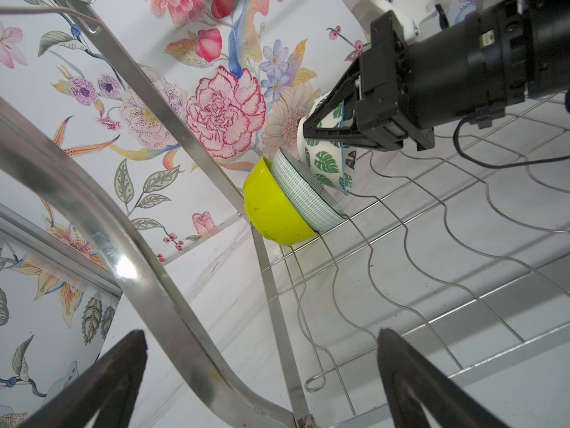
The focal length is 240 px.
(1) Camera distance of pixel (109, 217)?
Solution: About 10.4 centimetres
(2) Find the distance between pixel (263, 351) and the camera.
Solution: About 28.0 centimetres
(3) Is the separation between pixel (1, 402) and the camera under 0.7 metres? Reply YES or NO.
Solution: YES
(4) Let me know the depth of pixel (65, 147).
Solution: About 37.8 centimetres
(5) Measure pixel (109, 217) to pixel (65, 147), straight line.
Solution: About 42.1 centimetres
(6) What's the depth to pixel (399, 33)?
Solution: About 16.5 centimetres
